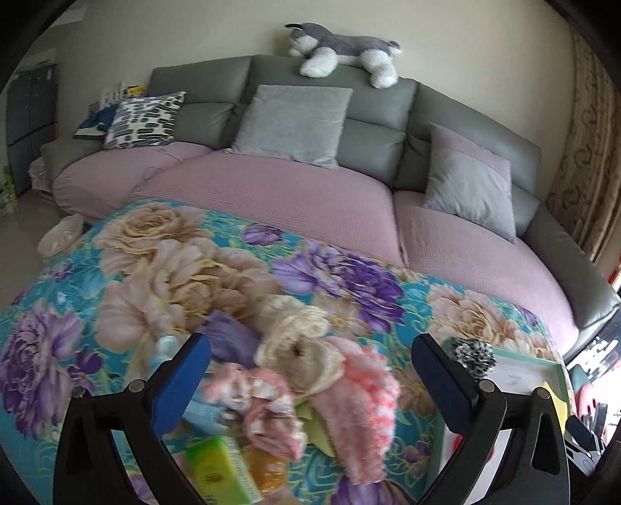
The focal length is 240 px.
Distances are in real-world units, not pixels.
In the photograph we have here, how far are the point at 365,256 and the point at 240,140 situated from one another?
2.165ft

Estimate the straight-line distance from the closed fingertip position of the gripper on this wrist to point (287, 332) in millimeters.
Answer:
90

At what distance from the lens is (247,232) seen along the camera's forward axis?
407 mm

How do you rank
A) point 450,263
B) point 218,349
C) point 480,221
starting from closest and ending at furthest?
point 218,349 < point 450,263 < point 480,221

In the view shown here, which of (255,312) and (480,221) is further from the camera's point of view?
(480,221)

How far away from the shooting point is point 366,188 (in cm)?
71.4

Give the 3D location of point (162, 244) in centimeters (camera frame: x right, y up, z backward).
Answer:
(-24.3, 3.8, -33.9)

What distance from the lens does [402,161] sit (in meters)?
0.85

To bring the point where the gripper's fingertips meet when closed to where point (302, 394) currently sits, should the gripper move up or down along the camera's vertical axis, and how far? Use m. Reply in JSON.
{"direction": "down", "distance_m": 0.080}

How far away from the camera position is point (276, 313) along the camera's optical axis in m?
0.23

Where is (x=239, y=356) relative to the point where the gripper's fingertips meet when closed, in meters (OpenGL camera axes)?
(-0.067, -0.051, -0.082)

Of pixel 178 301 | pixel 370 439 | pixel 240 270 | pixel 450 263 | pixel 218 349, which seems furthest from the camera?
pixel 450 263

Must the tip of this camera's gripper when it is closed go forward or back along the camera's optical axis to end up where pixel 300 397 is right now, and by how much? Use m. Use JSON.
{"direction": "forward", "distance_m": 0.065}

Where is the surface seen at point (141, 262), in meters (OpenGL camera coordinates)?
(-0.257, 0.008, -0.299)

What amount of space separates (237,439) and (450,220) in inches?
29.63

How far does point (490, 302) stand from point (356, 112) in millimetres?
860

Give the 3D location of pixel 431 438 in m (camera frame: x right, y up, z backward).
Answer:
(0.135, -0.189, -0.187)

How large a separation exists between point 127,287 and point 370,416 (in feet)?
1.09

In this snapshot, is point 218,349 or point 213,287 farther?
point 213,287

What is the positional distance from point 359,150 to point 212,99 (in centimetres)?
79.5

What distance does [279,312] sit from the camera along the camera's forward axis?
230 millimetres

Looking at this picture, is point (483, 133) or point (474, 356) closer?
point (474, 356)

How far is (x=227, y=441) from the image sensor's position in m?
0.15

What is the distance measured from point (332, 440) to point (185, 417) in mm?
135

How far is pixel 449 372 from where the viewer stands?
0.07 metres

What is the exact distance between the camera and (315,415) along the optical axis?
194 millimetres

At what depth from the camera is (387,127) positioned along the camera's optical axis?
0.85m
